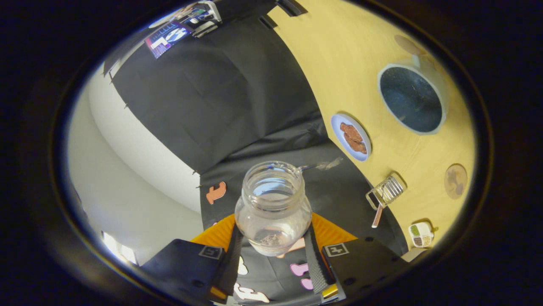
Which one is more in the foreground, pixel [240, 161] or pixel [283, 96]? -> Pixel [283, 96], it seems.
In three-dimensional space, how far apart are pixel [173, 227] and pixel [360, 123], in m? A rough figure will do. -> approx 2.78 metres
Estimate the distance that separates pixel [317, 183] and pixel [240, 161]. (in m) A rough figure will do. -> Close to 0.78 metres.
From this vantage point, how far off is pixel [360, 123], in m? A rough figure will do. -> Maybe 0.36 metres.
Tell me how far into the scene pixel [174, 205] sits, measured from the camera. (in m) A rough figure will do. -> 1.87 metres, roughly.
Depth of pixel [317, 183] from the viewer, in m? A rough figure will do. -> 0.78 metres, roughly.
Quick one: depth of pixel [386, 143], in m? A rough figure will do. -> Roughly 0.28 metres.
